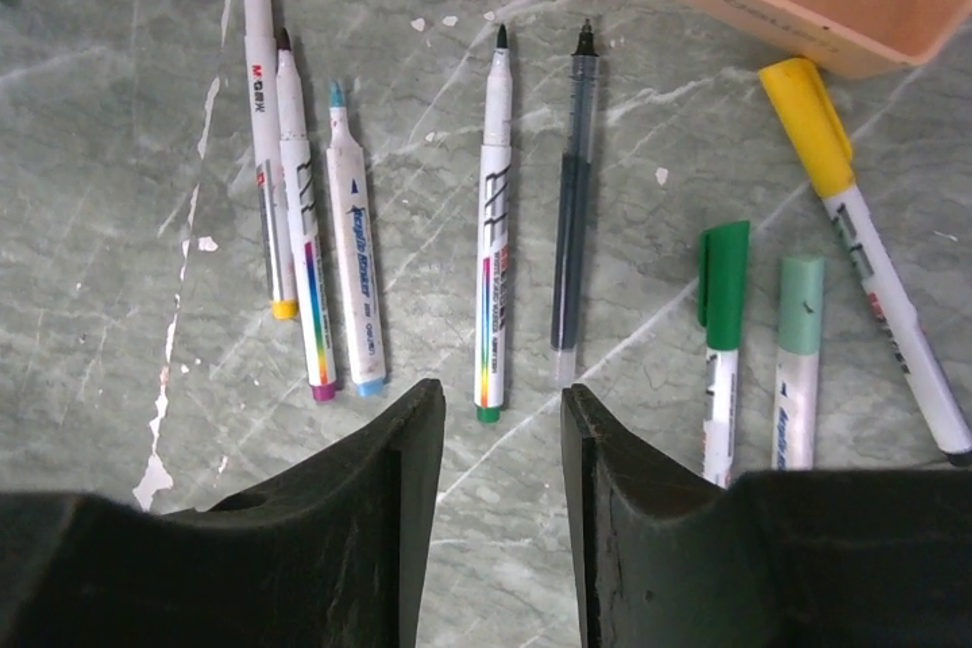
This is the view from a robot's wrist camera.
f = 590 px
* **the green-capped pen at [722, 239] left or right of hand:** right
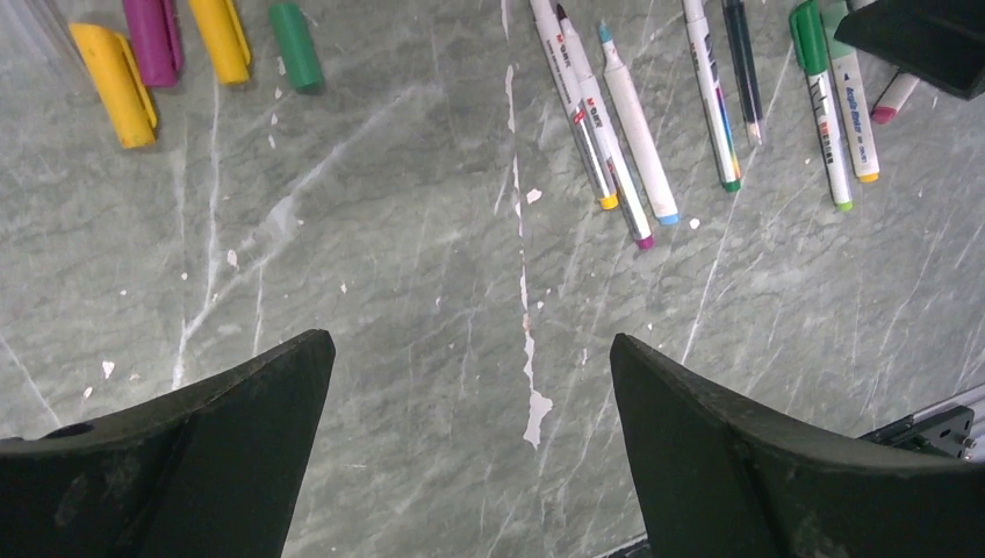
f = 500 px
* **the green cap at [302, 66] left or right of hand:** left
